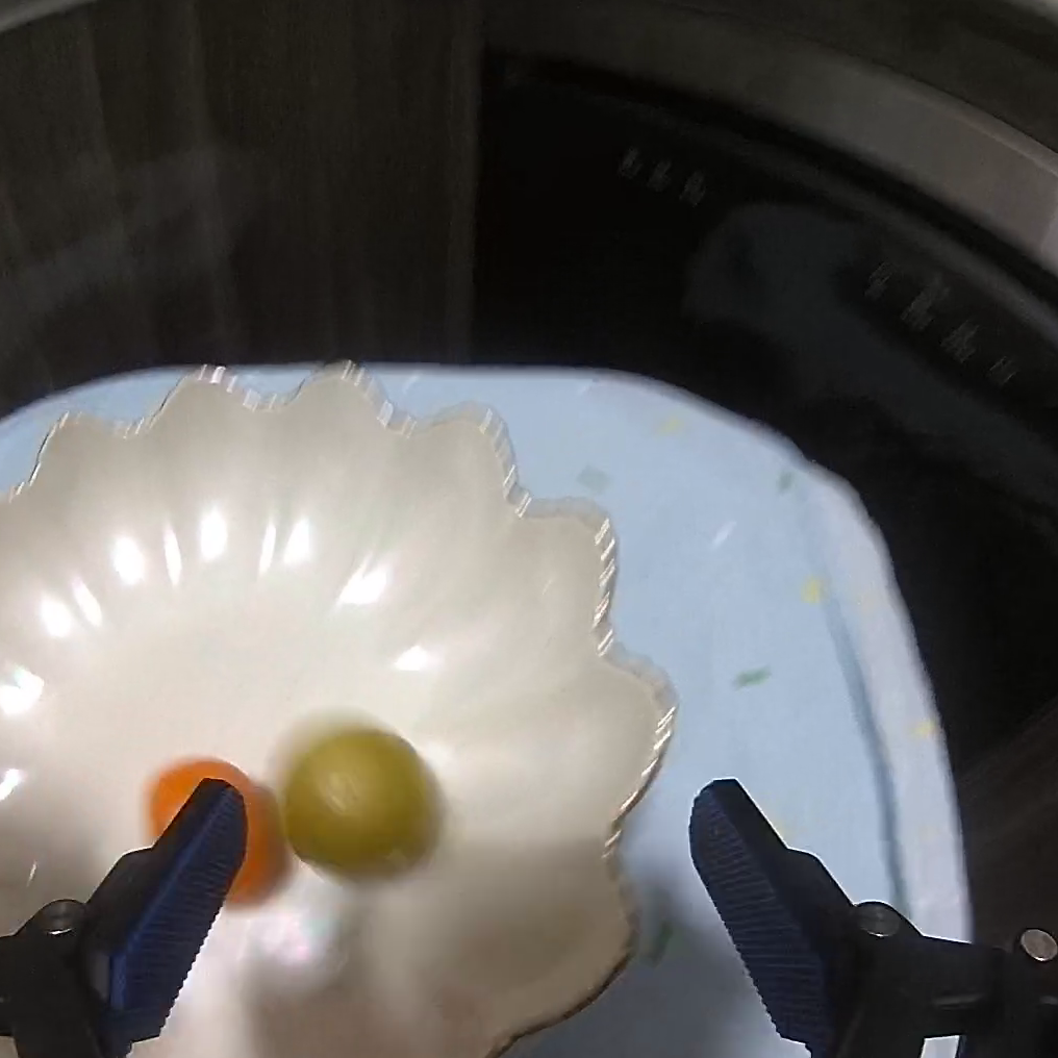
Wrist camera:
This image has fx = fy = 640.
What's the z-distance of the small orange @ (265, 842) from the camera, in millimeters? Depth: 179 millimeters.
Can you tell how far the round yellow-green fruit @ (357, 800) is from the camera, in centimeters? That's 16.9 centimeters.
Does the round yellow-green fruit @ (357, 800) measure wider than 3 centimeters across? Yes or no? Yes
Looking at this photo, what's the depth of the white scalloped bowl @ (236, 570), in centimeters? Around 25.5 centimeters.
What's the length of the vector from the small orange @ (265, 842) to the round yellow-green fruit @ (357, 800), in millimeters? They're about 38 millimeters apart.
